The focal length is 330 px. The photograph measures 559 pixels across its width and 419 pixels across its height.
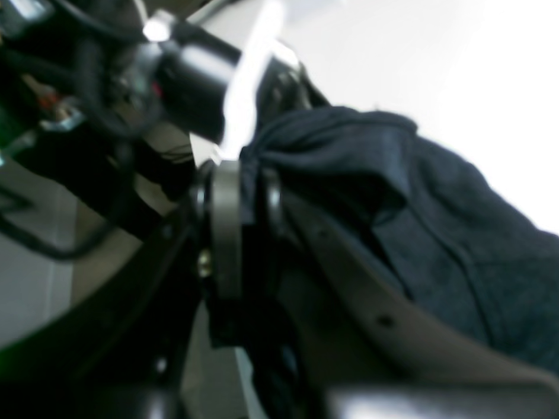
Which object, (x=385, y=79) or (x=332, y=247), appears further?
(x=385, y=79)

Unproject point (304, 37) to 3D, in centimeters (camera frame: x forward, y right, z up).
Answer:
(30.7, 2.3, 16.0)

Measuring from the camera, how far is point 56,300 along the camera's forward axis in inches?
51.16

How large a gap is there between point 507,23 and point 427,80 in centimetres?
6.1

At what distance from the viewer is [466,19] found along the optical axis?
0.254m

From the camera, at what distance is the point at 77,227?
1.561 metres

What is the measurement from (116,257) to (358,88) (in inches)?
54.82

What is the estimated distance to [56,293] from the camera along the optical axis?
130.7 centimetres

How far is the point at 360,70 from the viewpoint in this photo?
27.4 centimetres

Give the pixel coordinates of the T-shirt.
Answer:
(459,245)

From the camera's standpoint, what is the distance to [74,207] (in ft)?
5.275

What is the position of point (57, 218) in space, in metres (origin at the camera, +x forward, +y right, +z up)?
(1.487, -1.088, -0.047)

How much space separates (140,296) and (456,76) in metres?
0.260

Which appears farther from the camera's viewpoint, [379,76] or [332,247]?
[379,76]

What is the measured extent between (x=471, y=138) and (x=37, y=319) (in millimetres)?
1542

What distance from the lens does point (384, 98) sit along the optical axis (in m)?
0.259

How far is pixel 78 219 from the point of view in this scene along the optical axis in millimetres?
1581

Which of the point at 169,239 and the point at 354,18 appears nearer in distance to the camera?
the point at 169,239
